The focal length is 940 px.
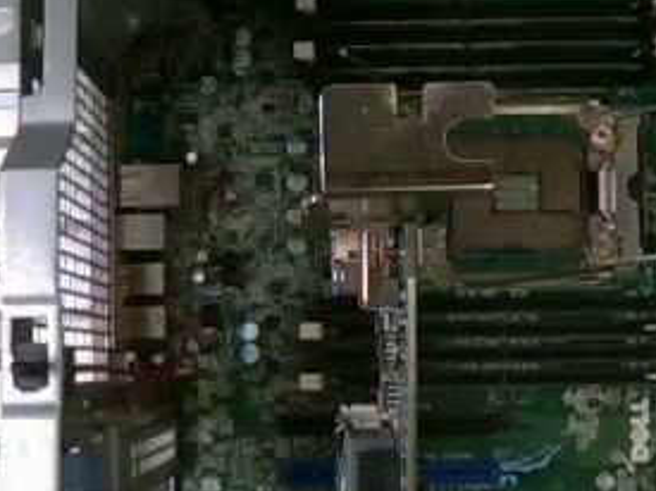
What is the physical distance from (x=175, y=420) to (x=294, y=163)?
0.12m

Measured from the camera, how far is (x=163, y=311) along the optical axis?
0.38 meters

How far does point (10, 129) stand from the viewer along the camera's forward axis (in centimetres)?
42.3

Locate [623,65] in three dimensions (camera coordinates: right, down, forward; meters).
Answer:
(0.123, -0.074, 0.408)

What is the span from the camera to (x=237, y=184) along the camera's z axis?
404 millimetres

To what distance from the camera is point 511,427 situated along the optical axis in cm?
39.0

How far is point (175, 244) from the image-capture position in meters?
0.40

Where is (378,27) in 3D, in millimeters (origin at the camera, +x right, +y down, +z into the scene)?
(21, -91, 409)

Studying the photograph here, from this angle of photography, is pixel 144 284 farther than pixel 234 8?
No

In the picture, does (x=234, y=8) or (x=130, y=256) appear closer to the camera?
(x=130, y=256)

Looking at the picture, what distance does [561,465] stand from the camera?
1.275 ft

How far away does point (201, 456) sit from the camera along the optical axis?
15.38 inches

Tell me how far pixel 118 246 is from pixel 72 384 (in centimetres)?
11.3

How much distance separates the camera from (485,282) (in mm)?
398

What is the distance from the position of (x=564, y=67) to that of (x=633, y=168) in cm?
5.2

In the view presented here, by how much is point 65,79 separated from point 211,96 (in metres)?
0.14

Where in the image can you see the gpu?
[406,463]

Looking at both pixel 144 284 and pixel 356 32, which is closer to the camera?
pixel 144 284
